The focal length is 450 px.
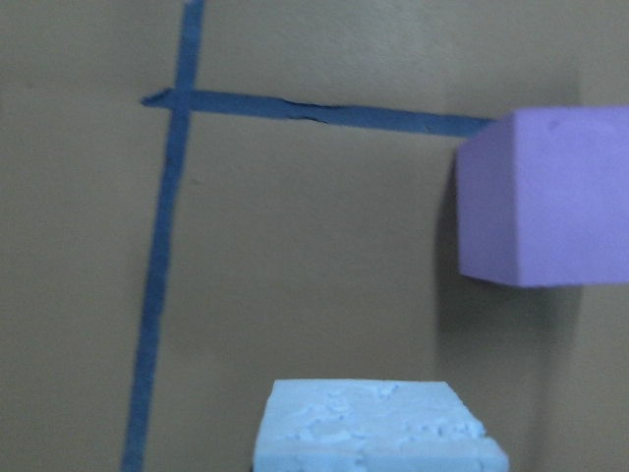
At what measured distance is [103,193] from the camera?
0.210 metres

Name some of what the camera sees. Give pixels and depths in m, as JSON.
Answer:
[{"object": "blue block", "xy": [378, 428], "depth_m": 0.104}, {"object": "purple block", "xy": [545, 197], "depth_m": 0.150}]

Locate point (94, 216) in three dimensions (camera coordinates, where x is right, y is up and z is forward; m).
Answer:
(-0.102, 0.008, 0.210)

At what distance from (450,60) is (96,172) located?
0.565 ft

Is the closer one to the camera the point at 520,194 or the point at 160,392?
the point at 520,194

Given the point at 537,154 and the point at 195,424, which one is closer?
the point at 537,154

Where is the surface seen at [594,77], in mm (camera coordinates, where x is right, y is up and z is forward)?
(131, 74, 213)

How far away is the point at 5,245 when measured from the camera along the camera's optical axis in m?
0.209

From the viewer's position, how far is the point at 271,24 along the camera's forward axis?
0.692ft

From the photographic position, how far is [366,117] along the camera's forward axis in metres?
0.210

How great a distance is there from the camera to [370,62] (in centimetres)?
21.1

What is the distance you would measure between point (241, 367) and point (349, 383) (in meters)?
0.090

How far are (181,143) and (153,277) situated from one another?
0.063 meters

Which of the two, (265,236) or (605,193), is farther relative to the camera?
(265,236)

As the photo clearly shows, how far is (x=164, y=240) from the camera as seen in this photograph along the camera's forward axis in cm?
20.9

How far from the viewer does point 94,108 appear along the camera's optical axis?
0.690 feet

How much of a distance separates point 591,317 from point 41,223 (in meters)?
0.258

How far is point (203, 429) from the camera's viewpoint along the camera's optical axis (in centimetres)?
20.7
